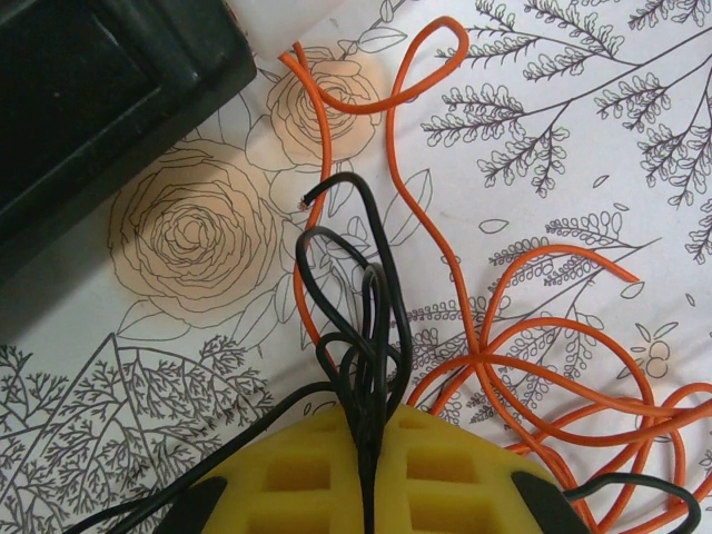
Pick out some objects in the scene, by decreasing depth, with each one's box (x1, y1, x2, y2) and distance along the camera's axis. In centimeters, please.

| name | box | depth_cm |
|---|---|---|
| orange cable | [280, 17, 712, 534] | 9.8 |
| black plastic box | [0, 0, 256, 283] | 6.3 |

